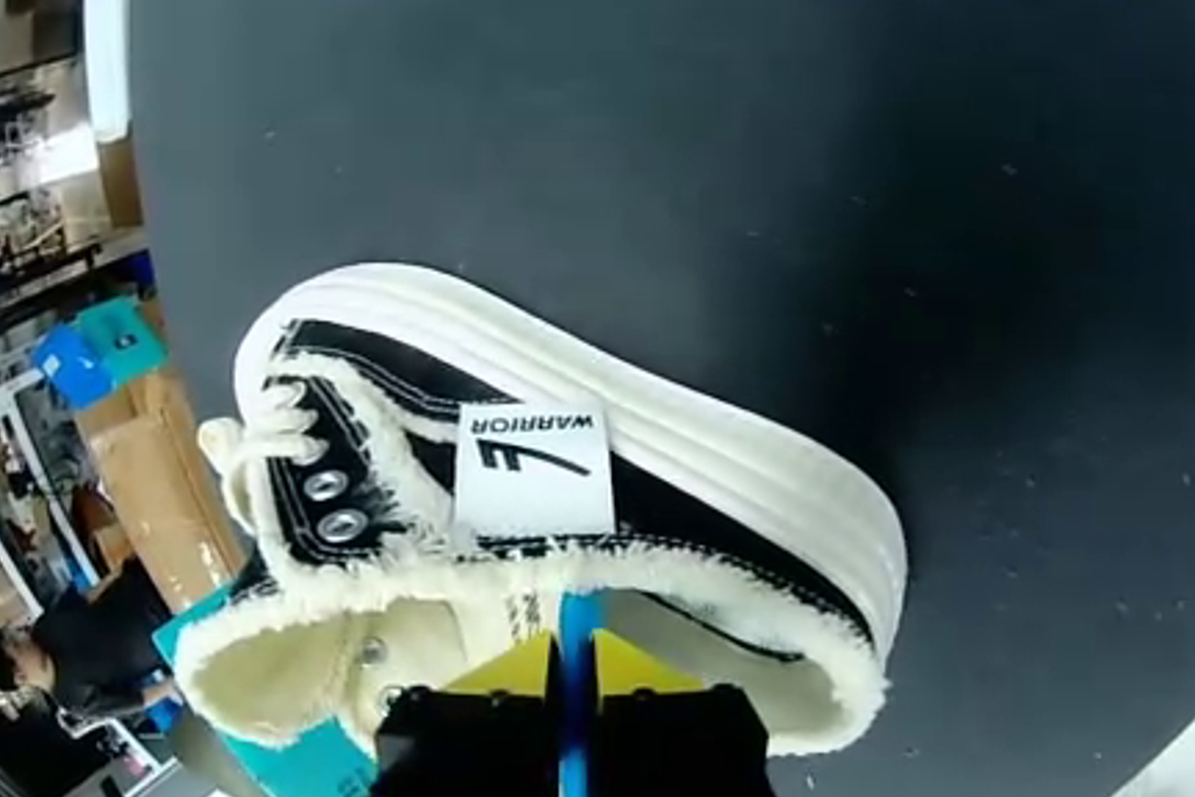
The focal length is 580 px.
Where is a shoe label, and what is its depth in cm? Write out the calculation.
Location: (535, 460)
Edges: (457, 470), (609, 470)
Apparent size = 609 − 457 = 152 px
Actual size ≈ 3.4 cm
Distance = focal length × actual size / apparent size = 580 × 3.4 / 152 = 13.0 cm
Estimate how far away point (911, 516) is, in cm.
13.0
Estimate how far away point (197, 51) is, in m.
0.239
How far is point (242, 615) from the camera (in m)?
0.101
